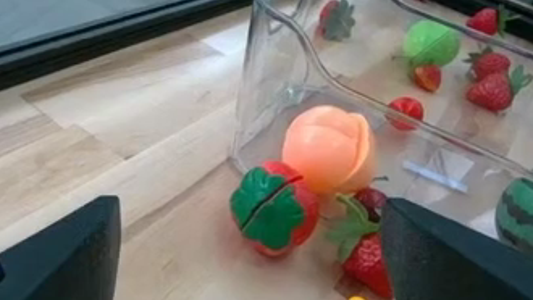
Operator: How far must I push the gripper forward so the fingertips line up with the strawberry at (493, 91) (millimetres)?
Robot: 327 millimetres
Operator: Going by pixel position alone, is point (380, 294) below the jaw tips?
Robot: Yes
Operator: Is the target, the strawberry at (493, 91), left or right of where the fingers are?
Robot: Right
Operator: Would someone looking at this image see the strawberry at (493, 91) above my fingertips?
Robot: Yes
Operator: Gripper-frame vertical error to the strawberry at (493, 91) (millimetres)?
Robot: 64 millimetres down
